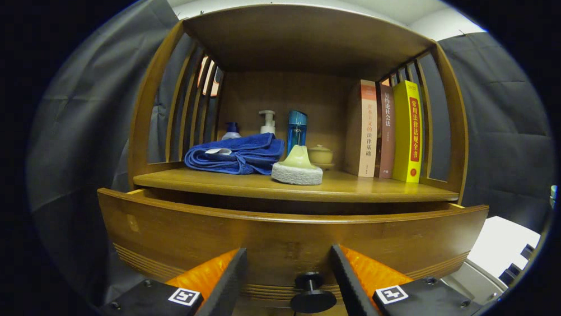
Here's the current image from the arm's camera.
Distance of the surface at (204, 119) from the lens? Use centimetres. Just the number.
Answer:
48.7
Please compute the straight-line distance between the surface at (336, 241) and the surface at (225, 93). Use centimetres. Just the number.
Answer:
62.2
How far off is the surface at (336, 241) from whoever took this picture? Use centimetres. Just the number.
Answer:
14.0
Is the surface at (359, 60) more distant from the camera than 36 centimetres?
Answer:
Yes.
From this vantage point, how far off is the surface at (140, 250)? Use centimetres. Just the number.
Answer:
14.6
